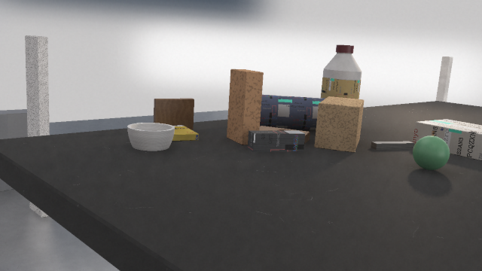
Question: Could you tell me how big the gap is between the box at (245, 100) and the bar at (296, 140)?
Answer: 0.018 meters

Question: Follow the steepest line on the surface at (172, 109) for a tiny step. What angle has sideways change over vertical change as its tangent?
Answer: 0°

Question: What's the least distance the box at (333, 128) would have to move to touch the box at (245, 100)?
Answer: 0.075 meters

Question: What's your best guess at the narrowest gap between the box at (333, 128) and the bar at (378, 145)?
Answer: 0.018 meters

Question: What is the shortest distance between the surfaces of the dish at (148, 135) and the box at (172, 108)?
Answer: 0.069 meters

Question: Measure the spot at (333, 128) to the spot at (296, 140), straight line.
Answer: 0.057 meters

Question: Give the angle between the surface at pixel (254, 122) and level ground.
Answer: 90°

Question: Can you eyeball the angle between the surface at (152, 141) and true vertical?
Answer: 14°

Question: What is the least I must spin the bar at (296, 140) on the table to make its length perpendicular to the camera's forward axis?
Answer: 19°

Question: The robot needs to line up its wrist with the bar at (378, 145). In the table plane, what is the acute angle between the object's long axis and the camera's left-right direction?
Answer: 20°

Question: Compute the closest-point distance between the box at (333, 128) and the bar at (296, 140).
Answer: 0.025 meters

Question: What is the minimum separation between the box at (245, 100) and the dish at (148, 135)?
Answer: 0.090 meters

